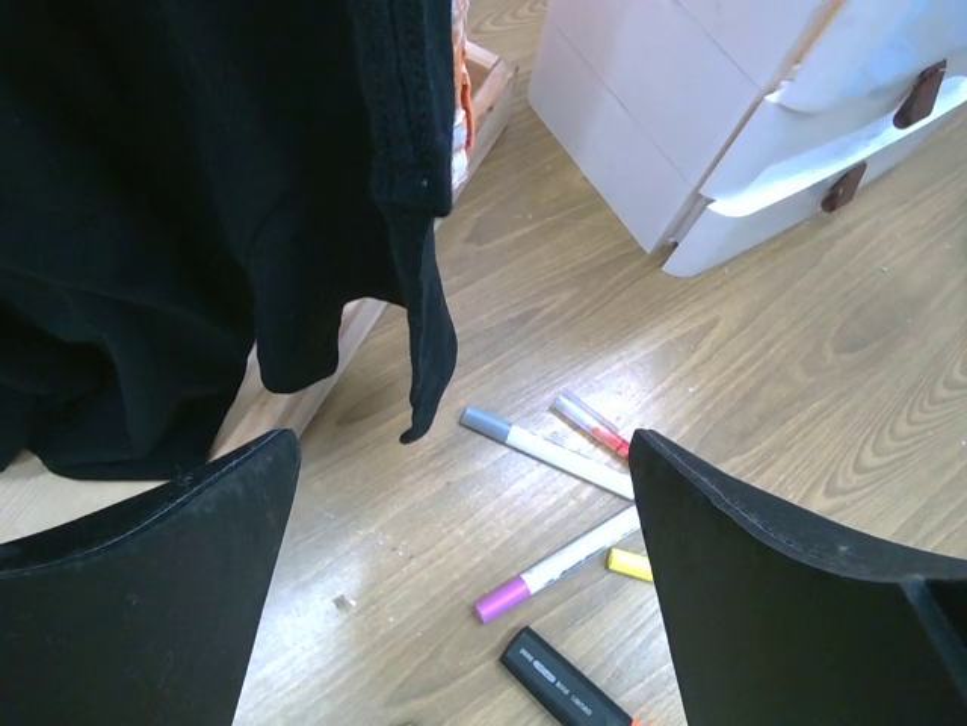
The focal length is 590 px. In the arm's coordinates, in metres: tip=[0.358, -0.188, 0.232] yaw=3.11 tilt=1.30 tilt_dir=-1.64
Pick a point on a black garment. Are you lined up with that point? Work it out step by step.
Black garment: pixel (227, 170)
Going straight down, the gripper lands at: (430, 554)
Offset right in the picture ≈ -0.071 m
Offset up in the picture ≈ 0.081 m
Picture right, in the arm's axes = (cos(yaw), sin(yaw)) = (cos(3.11), sin(3.11)) = (-1.000, 0.032)
Picture up, in the arm's axes = (-sin(yaw), cos(yaw)) = (-0.032, -1.000)
Move = offset right × picture right + offset up × picture up = -0.071 × (-1.000, 0.032) + 0.081 × (-0.032, -1.000) = (0.068, -0.083) m
New position = tip + move = (0.358, -0.188) + (0.068, -0.083) = (0.426, -0.271) m
Distance to move = √(0.068² + (-0.083)²) = 0.107 m
Lined up (within 0.02 m)? 0.107 ≥ 0.02, so no
